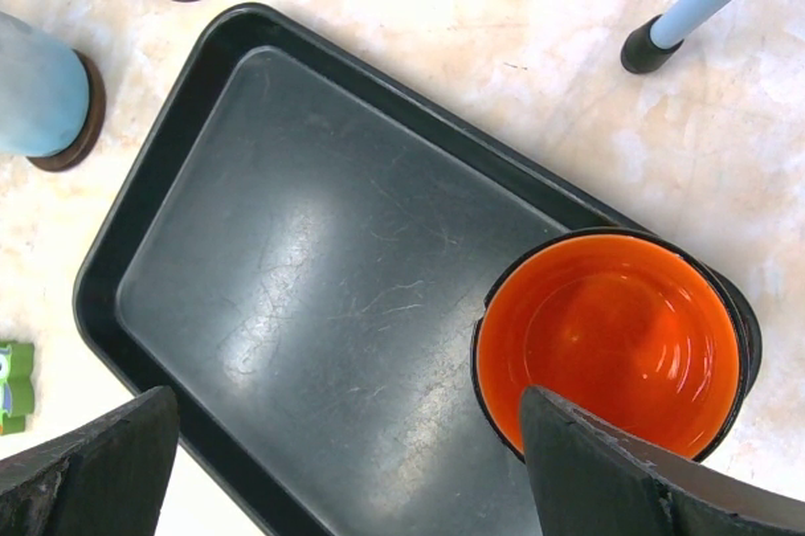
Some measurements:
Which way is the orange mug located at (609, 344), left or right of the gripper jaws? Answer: right
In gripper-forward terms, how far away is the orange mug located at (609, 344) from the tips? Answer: 8.1 cm
